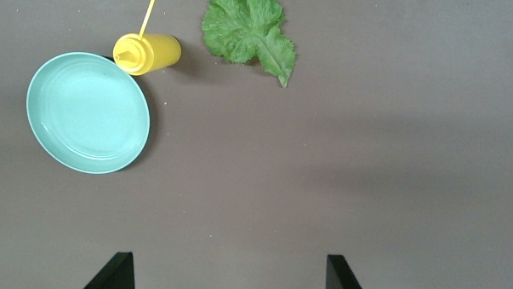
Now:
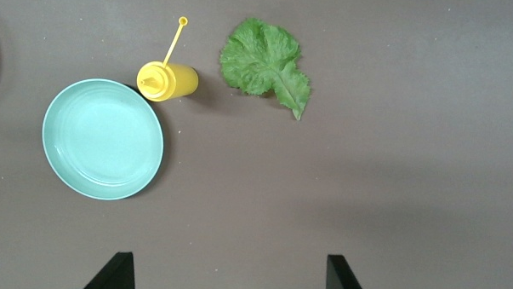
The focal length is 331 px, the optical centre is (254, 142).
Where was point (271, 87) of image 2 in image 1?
[255, 54]
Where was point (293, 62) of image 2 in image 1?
[277, 27]
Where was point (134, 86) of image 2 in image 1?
[114, 59]
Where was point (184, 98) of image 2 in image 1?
[167, 69]
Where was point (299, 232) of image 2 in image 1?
[289, 197]
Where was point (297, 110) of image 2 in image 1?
[283, 77]
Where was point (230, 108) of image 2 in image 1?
[215, 77]
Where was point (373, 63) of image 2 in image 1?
[361, 25]
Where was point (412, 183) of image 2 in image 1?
[400, 146]
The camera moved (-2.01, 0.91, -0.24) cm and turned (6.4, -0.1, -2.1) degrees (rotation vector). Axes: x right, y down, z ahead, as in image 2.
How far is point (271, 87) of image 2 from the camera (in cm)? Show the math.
Same point in image 1: (255, 54)
Lens distortion: small
Without the rotation = (255, 54) rotated by (-6.4, 0.1, 2.1) degrees = (258, 93)
Shift in x = 258 - 271 = -13 px
Pixels from centre = 258 - 254 = 4 px
Depth = (focal length * move right - pixels from centre * move ahead) / shift = (331 * (-2.01) - 4 * (-0.24)) / (-13) = (-665.31 - (-0.96)) / (-13) = -664.35 / (-13) = 51.1 cm
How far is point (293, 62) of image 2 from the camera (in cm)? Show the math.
Same point in image 1: (277, 27)
Lens distortion: small
Without the rotation = (277, 27) rotated by (-6.4, 0.1, 2.1) degrees = (280, 68)
Shift in x = 280 - 293 = -13 px
Pixels from centre = 280 - 254 = 26 px
Depth = (focal length * move right - pixels from centre * move ahead) / shift = (331 * (-2.01) - 26 * (-0.24)) / (-13) = (-665.31 - (-6.24)) / (-13) = -659.07 / (-13) = 50.7 cm
